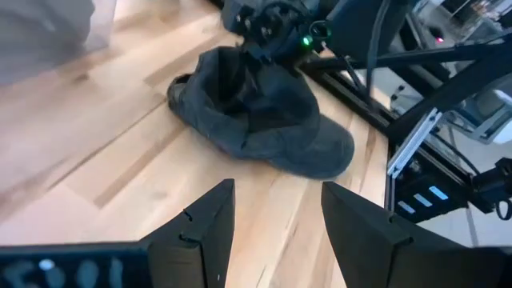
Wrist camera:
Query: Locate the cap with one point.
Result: column 276, row 133
